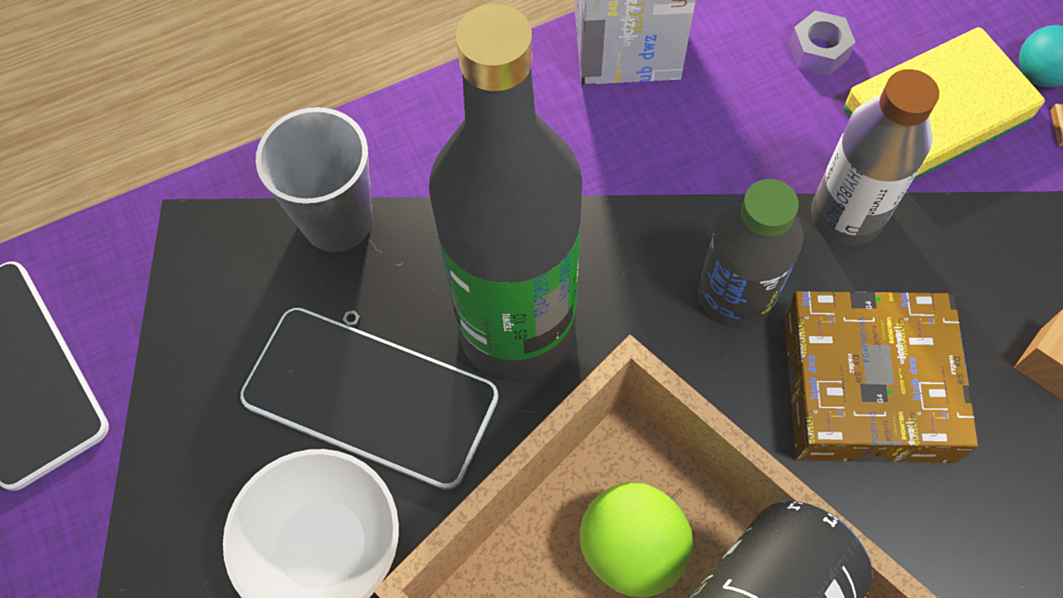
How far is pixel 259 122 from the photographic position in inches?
64.89

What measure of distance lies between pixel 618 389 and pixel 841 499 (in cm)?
15.2

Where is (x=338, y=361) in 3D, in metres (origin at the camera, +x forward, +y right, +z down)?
(0.675, -0.124, 0.040)

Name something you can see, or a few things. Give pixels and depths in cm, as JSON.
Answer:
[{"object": "bottle", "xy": [876, 159], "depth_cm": 62.1}, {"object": "box", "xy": [878, 378], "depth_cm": 63.3}]

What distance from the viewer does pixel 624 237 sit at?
0.72 metres

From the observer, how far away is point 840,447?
623 mm

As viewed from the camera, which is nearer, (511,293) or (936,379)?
(511,293)

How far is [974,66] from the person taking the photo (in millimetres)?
740

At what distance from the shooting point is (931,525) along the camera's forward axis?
2.079 feet

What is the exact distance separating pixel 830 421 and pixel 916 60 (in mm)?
286

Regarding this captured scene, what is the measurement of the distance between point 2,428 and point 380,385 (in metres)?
0.24

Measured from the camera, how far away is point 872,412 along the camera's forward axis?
2.047 ft

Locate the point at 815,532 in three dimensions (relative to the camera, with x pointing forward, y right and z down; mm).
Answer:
(518, 140, 115)

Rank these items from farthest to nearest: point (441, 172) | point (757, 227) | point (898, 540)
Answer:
point (898, 540)
point (757, 227)
point (441, 172)

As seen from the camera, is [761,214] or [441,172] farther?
[761,214]

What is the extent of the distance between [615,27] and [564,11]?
105.5 cm

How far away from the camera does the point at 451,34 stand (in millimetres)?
1711

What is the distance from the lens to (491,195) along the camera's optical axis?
1.590 feet
